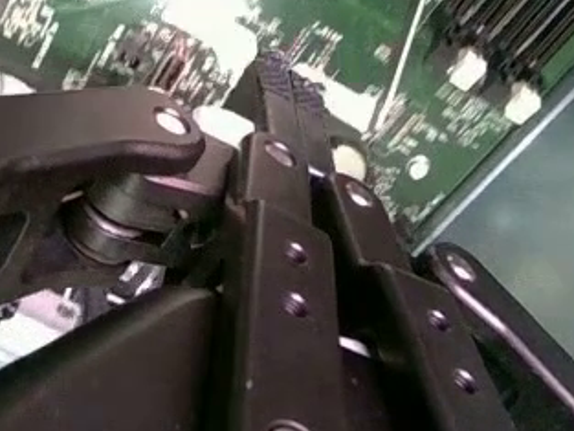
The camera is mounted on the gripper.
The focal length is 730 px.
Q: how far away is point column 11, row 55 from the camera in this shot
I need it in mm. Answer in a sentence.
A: The camera is separated from point column 11, row 55 by 223 mm.
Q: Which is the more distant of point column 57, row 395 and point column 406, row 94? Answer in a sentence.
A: Of point column 57, row 395 and point column 406, row 94, the one sitting further away is point column 406, row 94.
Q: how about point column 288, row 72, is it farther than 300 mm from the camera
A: nope
